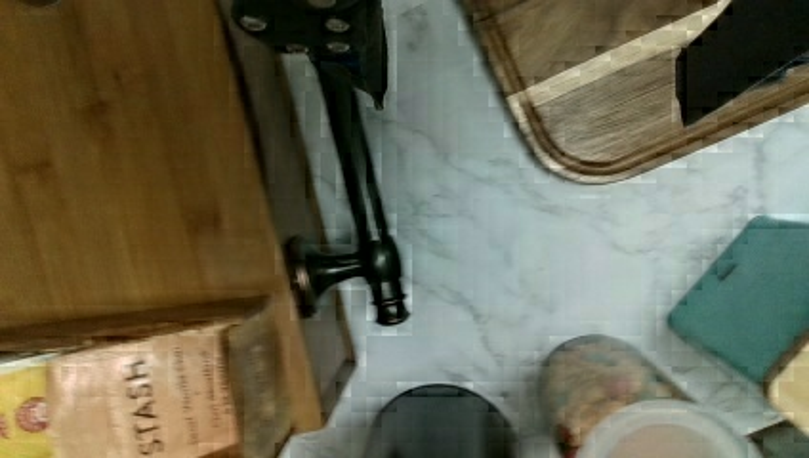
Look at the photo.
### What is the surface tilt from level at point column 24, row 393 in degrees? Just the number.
7

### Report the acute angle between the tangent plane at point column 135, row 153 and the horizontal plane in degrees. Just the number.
0

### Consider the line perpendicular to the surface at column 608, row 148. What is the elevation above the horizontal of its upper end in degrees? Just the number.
89

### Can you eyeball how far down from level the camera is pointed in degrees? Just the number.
82

